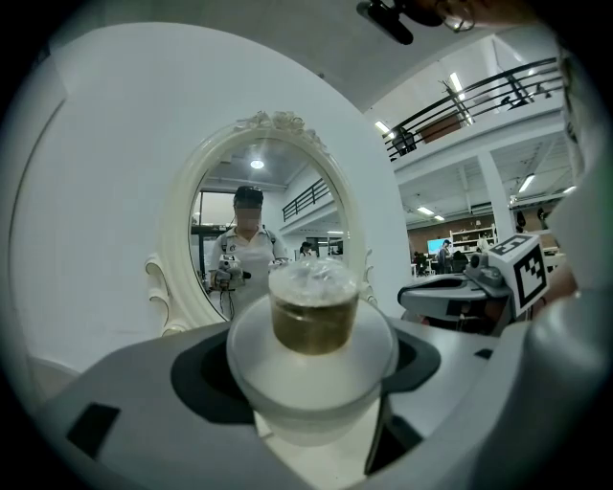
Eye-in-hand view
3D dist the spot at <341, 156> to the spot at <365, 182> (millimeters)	156
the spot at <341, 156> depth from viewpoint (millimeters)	500
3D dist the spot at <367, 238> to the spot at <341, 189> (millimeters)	203
